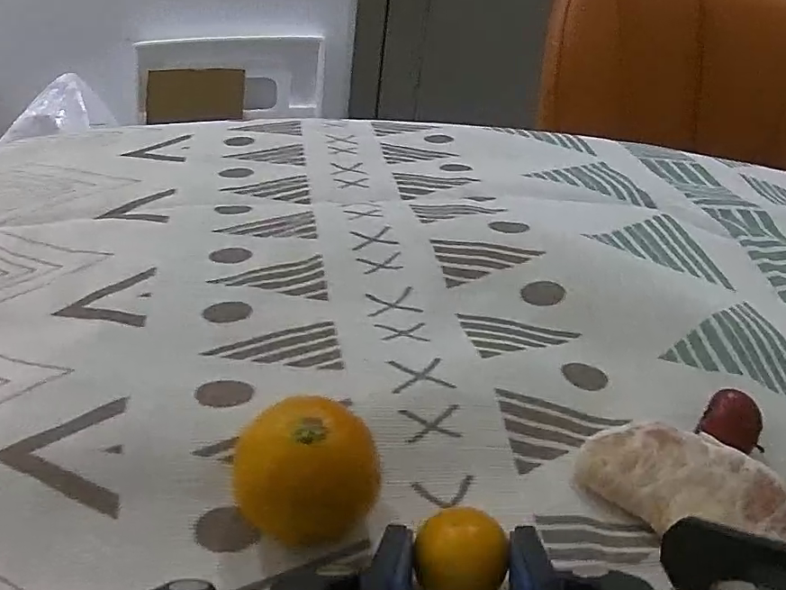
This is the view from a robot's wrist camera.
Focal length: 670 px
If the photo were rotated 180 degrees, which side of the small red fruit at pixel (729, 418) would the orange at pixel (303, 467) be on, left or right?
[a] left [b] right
[b] right
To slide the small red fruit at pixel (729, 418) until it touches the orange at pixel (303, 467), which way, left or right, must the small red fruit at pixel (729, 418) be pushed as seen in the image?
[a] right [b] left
[b] left
